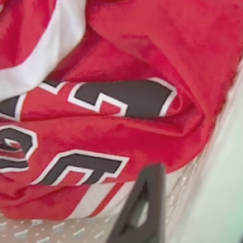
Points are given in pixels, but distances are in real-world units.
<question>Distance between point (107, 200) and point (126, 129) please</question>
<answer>41mm.</answer>
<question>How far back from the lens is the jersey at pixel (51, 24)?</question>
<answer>185mm.</answer>
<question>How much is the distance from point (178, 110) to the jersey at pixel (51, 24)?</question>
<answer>67mm.</answer>
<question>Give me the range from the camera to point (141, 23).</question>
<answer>178mm.</answer>
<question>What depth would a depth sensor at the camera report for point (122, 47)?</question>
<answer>183mm.</answer>
